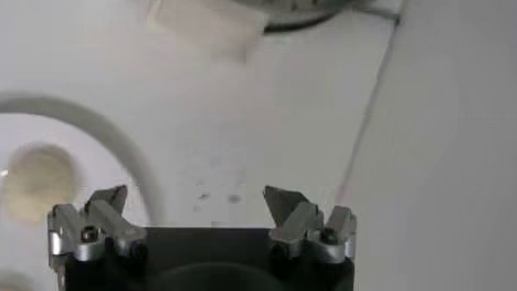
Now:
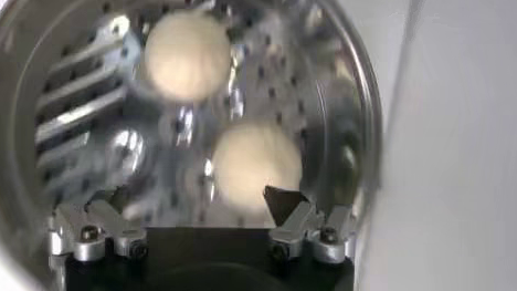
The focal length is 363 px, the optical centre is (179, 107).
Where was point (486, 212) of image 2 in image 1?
[483, 64]
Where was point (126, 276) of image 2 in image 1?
on the gripper
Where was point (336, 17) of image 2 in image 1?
out of view
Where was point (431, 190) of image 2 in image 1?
[442, 37]
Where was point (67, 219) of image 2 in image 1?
on the gripper
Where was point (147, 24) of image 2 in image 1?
out of view
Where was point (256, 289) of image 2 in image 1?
on the gripper
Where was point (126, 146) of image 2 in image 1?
out of view
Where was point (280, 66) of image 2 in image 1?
out of view
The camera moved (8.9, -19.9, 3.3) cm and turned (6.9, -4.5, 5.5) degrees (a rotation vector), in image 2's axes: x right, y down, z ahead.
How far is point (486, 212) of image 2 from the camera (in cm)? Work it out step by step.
Same point in image 1: (483, 64)
Lens distortion: small
Corrected for the turn = (483, 64) rotated by (-6.9, 4.5, -5.5) degrees = (527, 74)
Shift in y = 74 − 212 = -138 px
Pixels from centre = 74 − 107 = -33 px
Depth = (focal length × move down − pixels from centre × move ahead) ÷ shift = (363 × (-19.9) − (-33) × 3.3) ÷ (-138) = (-7223.7 − (-108.9)) ÷ (-138) = -7114.8 ÷ (-138) = 51.6 cm
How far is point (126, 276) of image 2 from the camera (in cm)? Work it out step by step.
Same point in image 1: it moves with the camera, so can't triangulate
Depth ≈ 13.8 cm
